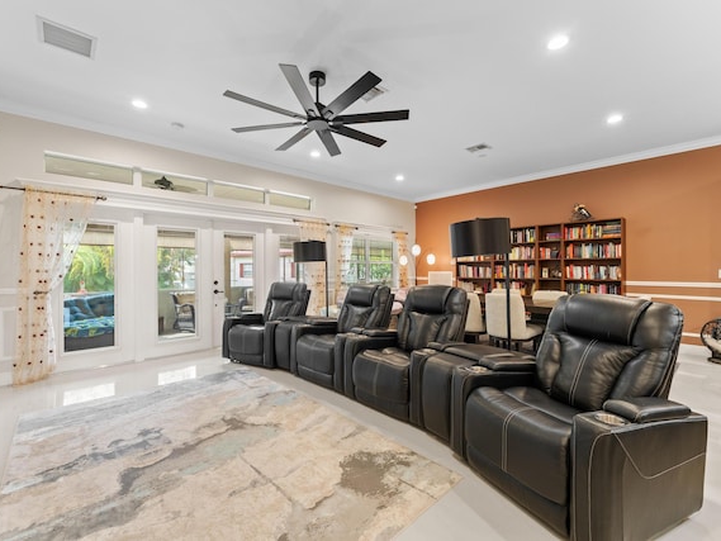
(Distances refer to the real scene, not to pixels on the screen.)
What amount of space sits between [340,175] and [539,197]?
3757 mm

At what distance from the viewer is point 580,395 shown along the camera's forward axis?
2.06m

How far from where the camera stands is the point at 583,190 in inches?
244

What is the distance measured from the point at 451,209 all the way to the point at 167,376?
255 inches

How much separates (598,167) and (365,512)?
649 centimetres

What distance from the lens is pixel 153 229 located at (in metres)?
4.77

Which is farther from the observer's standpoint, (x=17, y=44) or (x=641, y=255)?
(x=641, y=255)

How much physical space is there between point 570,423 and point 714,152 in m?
5.57

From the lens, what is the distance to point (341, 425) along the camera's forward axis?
109 inches

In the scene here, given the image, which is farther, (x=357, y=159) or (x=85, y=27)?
(x=357, y=159)

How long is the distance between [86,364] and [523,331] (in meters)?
5.40

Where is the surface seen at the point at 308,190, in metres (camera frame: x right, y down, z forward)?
(-0.99, -1.50, 6.60)

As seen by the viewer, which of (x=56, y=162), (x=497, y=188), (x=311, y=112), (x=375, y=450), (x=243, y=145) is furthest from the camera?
(x=497, y=188)

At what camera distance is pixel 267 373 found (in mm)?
4135

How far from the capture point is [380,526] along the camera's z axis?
5.55 feet

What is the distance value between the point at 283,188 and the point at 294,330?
3112mm

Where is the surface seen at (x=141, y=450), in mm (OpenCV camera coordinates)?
(-1505, 1232, 2356)

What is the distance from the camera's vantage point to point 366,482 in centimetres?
204

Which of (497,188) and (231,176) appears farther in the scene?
(497,188)

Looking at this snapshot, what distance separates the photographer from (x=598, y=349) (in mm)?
2126

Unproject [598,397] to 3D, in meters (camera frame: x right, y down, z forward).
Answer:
(1.31, 0.70, 2.00)

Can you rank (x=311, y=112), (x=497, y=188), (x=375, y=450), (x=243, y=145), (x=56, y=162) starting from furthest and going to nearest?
(x=497, y=188)
(x=243, y=145)
(x=56, y=162)
(x=311, y=112)
(x=375, y=450)

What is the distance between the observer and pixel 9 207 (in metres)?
3.69
